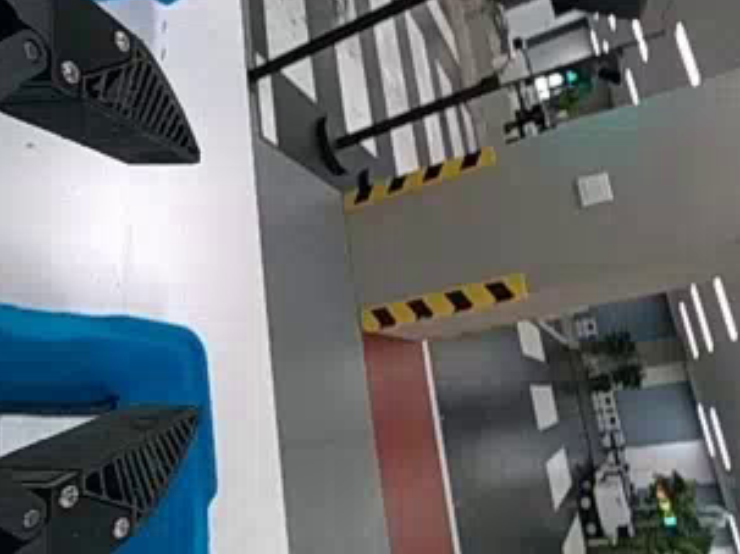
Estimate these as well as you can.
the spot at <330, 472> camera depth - 2.03 m
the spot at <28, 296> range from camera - 0.36 m
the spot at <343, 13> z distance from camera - 3.47 m
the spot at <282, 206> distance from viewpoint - 2.19 m
